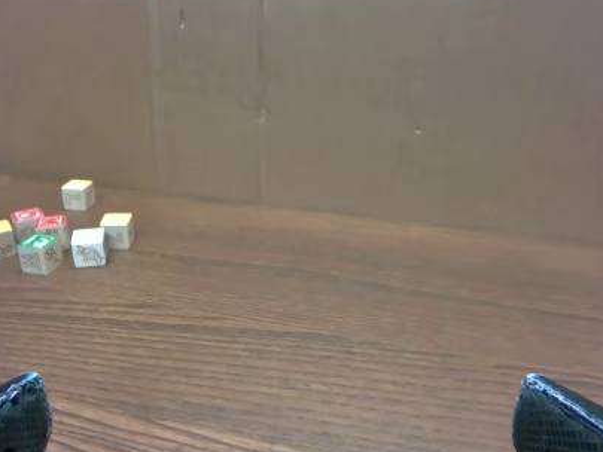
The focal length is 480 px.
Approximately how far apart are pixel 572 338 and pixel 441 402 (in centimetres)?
15.5

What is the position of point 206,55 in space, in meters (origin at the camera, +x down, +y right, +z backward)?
(-0.209, -0.117, -0.584)

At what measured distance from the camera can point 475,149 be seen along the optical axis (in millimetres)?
570

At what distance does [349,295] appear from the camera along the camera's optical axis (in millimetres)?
462

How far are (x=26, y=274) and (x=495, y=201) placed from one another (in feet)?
1.727

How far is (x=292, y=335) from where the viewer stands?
0.404m

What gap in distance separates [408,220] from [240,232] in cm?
21.4

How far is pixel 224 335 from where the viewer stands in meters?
0.399

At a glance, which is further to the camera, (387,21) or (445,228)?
(445,228)

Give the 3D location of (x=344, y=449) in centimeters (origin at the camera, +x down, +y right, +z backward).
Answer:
(14.1, 2.7, -30.5)

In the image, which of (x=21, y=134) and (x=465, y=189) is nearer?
(x=465, y=189)

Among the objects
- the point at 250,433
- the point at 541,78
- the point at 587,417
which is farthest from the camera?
the point at 541,78

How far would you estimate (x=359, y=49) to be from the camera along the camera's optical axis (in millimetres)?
550

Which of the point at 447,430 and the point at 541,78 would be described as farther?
the point at 541,78

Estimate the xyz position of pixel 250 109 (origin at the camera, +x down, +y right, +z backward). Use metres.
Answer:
(-0.146, -0.064, -0.601)

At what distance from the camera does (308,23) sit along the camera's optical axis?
21.60 inches

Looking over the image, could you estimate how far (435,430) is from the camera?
32.3 centimetres

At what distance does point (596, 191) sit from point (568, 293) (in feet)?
0.496

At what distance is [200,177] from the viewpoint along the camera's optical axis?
652mm

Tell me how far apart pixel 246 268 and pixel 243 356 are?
135mm

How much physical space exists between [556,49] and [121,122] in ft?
1.736

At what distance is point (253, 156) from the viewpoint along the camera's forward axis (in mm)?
626

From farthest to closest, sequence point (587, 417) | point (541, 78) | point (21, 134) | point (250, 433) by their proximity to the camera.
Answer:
point (21, 134) → point (541, 78) → point (250, 433) → point (587, 417)
